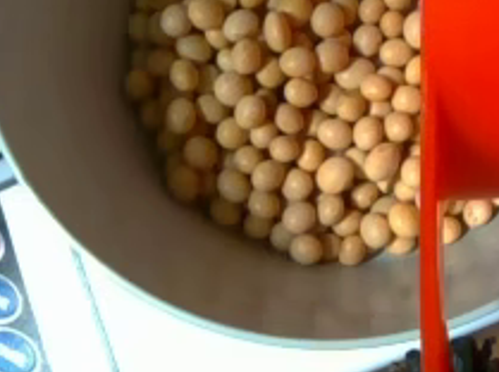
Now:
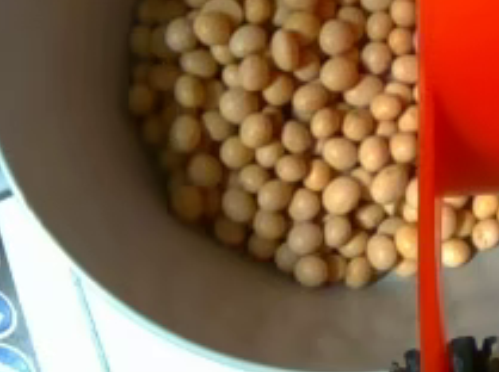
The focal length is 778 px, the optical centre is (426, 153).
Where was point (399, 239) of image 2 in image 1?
[392, 218]
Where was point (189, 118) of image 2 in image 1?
[185, 100]
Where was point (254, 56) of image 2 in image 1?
[247, 39]
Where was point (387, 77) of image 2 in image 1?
[378, 59]
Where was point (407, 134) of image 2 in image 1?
[400, 114]
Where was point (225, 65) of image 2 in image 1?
[219, 49]
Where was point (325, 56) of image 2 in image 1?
[317, 38]
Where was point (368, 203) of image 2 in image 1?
[362, 182]
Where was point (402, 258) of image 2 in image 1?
[395, 236]
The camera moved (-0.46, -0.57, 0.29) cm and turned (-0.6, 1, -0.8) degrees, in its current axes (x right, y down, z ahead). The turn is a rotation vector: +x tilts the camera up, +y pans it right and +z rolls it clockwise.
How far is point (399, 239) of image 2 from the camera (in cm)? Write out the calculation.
In image 1: (392, 218)
Lens distortion: small
Without the rotation = (392, 218) rotated by (0.6, -1, 0.8) degrees = (378, 209)
Shift in y = 209 − 239 = -30 px
Pixels from centre = 209 − 153 = 56 px
Depth = (focal length × move down − pixels from centre × move ahead) ÷ shift = (778 × (-0.57) − 56 × 0.29) ÷ (-30) = (-443.46 − 16.24) ÷ (-30) = -459.7 ÷ (-30) = 15.3 cm
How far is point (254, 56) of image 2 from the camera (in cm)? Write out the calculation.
In image 1: (247, 39)
Lens distortion: small
Without the rotation = (247, 39) rotated by (0.6, -1, 0.8) degrees = (234, 28)
Shift in y = 28 − 56 = -28 px
Pixels from centre = 28 − 153 = -125 px
Depth = (focal length × move down − pixels from centre × move ahead) ÷ shift = (778 × (-0.57) − (-125) × 0.29) ÷ (-28) = (-443.46 − (-36.25)) ÷ (-28) = -407.21 ÷ (-28) = 14.5 cm
